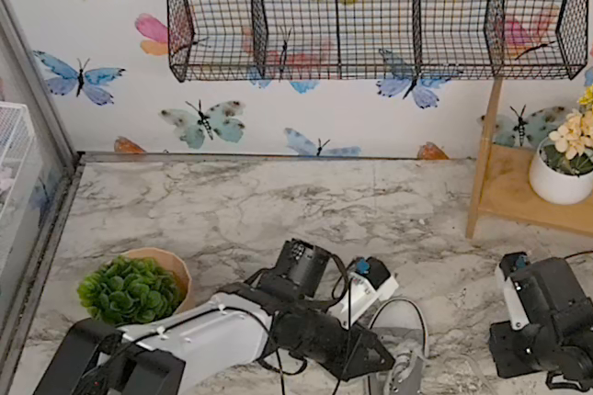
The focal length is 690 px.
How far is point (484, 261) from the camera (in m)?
1.094
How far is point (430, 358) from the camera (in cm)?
97.3
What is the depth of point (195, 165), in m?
1.234
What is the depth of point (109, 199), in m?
1.184
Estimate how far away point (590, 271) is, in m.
1.083
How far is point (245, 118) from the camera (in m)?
1.210
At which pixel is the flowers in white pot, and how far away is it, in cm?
(566, 166), 102.1 cm
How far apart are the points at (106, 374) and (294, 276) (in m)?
0.272
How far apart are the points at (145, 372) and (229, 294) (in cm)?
20.6
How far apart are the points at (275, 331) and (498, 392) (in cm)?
38.5
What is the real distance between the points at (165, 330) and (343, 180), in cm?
66.6
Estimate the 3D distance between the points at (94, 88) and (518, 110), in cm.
71.7
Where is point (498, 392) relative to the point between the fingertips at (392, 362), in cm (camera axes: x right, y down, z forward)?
14.9, 5.1, 4.8
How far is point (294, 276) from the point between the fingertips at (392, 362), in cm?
21.2
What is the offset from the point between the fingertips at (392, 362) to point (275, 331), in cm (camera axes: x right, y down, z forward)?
-12.9, -7.1, -19.0
